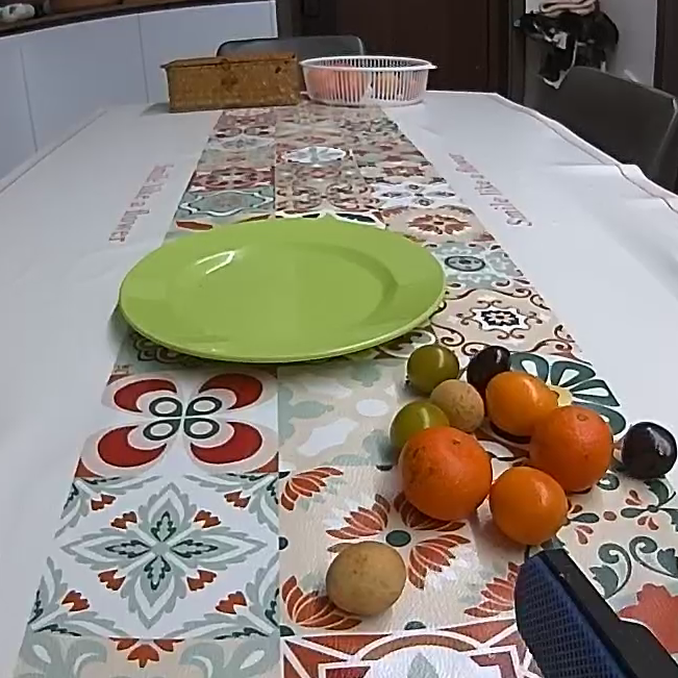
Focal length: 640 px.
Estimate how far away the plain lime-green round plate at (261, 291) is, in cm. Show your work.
True span ~ 21.2 cm
Edge pixels: (121, 291), (443, 291)
Apparent span = 443 - 121 = 322 px
Depth = focal length * true span / apparent span = 640 * 21.2 / 322 = 42.1 cm
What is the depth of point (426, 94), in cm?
121.2
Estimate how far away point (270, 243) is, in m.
0.495
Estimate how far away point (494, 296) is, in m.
0.424
